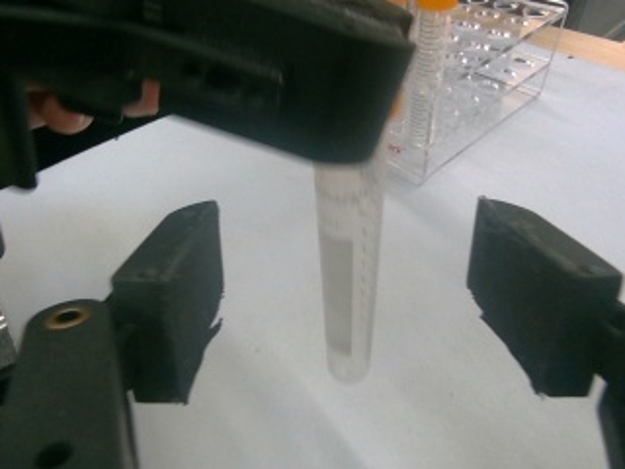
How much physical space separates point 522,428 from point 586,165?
0.645 feet

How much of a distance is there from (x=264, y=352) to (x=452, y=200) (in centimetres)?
15.5

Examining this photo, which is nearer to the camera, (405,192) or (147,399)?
(147,399)

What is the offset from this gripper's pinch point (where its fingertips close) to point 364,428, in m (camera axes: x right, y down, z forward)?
(0.013, 0.080, 0.075)

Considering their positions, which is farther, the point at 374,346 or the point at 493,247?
the point at 374,346

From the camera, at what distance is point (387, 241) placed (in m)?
0.260

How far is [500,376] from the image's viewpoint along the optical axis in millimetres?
196

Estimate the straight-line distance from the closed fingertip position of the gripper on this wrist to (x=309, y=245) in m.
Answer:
0.152

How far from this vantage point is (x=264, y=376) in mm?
209

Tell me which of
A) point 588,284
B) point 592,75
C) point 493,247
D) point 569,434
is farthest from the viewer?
point 592,75

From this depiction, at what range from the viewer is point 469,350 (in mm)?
207

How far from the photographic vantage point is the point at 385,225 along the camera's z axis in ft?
0.883

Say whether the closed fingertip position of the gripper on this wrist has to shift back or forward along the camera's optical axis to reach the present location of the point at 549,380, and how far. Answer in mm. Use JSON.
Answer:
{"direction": "back", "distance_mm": 34}

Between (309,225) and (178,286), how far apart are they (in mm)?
203

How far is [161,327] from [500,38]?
0.976 ft

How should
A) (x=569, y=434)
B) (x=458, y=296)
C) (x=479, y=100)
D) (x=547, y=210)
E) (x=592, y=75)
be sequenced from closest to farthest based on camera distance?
(x=569, y=434) → (x=458, y=296) → (x=547, y=210) → (x=479, y=100) → (x=592, y=75)

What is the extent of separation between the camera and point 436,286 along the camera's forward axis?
23.4 cm

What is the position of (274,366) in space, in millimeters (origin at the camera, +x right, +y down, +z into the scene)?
(-19, 66, 211)

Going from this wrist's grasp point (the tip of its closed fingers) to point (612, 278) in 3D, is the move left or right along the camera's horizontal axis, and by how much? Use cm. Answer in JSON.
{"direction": "right", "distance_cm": 4.1}

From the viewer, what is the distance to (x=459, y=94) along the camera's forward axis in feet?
0.987

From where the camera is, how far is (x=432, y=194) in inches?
11.17

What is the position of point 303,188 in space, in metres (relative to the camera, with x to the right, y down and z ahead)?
(-0.006, -0.032, 0.300)

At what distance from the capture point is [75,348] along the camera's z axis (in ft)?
0.205

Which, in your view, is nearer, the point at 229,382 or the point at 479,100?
the point at 229,382

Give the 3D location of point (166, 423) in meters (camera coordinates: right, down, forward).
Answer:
(-0.068, 0.088, 0.198)

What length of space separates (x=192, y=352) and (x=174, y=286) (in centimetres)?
1.6

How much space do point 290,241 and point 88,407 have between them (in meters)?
0.216
